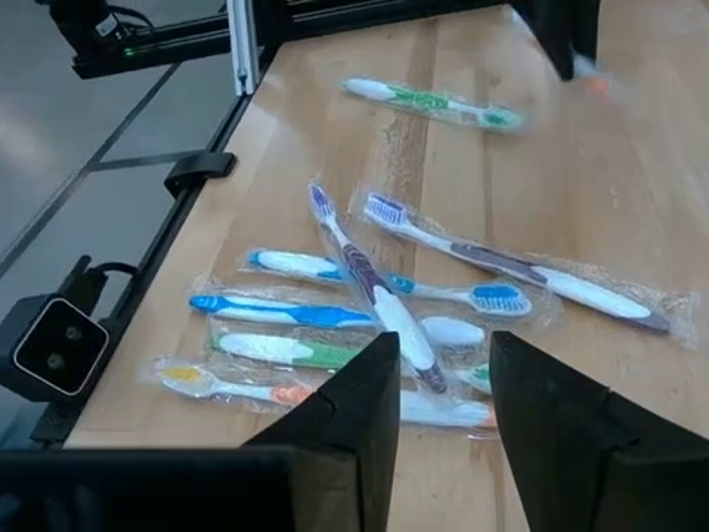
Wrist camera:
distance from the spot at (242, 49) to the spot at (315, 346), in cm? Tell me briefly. The vector from the spot at (242, 49) to the spot at (315, 346) has a length of 36.4cm.
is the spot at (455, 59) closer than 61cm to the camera yes
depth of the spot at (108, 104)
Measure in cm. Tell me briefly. Measured from the camera, the spot at (108, 104) is 269.0cm away.
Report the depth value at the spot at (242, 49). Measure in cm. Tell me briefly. The spot at (242, 49) appears at a camera distance of 49.2cm.
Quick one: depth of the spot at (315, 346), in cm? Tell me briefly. From where the picture was taken, the spot at (315, 346) is about 25.6cm away.
